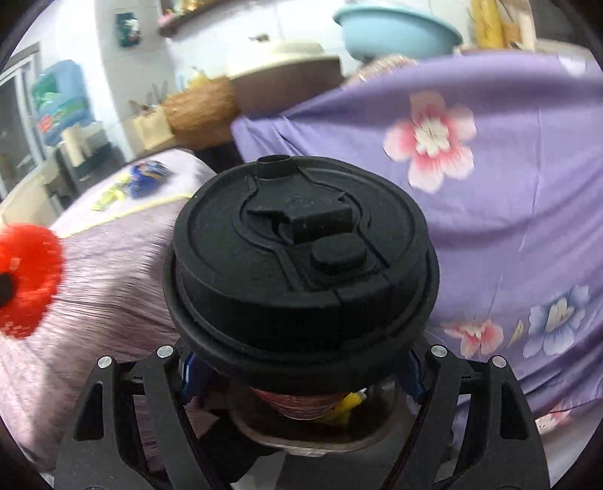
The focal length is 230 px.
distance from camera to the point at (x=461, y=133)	0.245 m
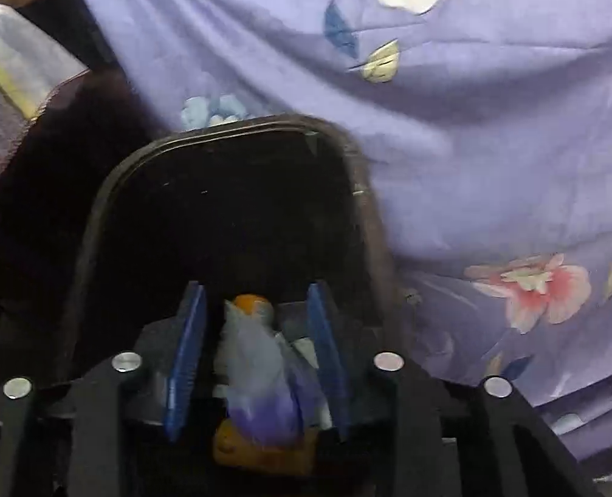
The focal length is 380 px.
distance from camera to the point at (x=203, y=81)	0.449 m
